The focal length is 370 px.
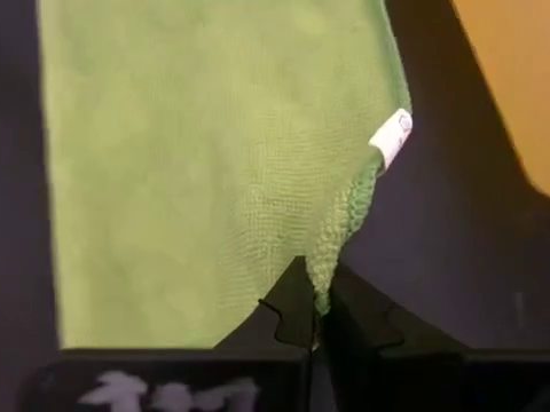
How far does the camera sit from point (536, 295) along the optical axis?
17.5 centimetres

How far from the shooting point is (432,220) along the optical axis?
18.5 centimetres

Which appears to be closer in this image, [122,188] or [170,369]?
[170,369]

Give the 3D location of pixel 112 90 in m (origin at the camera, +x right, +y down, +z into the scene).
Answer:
(-0.089, -0.063, 0.203)

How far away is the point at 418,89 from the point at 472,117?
0.032m

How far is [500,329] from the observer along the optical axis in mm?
172

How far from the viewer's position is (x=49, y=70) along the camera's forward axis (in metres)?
0.211

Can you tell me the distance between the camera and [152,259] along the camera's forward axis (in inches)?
7.15

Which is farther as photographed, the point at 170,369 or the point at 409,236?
the point at 409,236

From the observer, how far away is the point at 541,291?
17.6 centimetres

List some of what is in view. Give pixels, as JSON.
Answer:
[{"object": "small white tag", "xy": [397, 132]}]

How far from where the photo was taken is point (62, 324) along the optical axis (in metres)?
0.179

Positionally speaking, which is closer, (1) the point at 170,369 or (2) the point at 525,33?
(1) the point at 170,369

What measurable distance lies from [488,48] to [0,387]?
11.62 inches

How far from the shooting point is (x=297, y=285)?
0.267 ft

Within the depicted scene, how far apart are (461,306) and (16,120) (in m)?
0.255

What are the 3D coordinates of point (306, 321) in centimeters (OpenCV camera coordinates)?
(0.6, 2.1, 6.5)

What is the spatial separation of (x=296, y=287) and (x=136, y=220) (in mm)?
131
